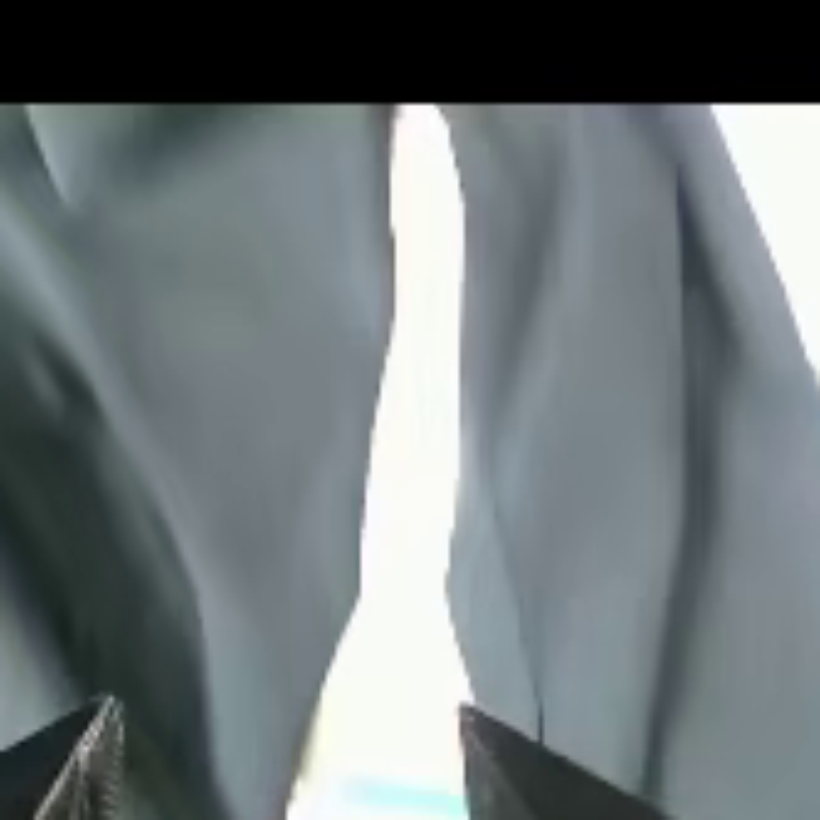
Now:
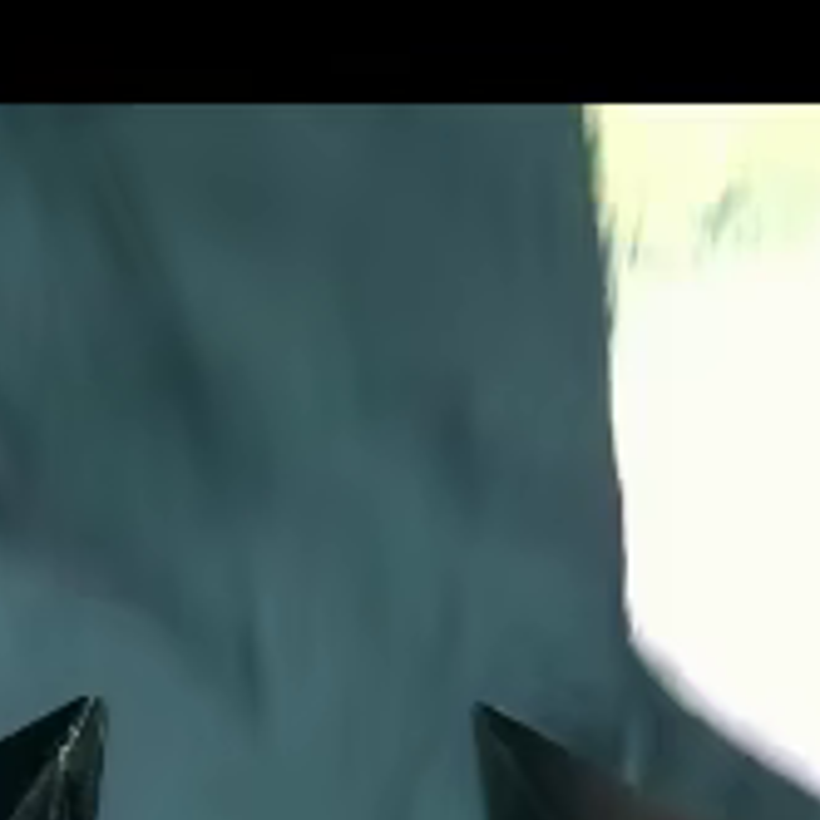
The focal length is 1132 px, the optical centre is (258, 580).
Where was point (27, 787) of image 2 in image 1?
on the gripper
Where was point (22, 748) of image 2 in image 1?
on the gripper
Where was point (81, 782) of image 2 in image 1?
on the gripper
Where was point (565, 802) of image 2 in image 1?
on the gripper
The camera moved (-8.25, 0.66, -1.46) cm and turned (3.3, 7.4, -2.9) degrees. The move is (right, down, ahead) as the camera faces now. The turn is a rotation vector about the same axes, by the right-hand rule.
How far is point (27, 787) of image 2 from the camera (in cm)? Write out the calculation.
In image 1: it moves with the camera, so can't triangulate
Depth by eye ≈ 13.0 cm
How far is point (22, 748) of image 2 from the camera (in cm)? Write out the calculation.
In image 1: it moves with the camera, so can't triangulate
Depth by eye ≈ 14.2 cm
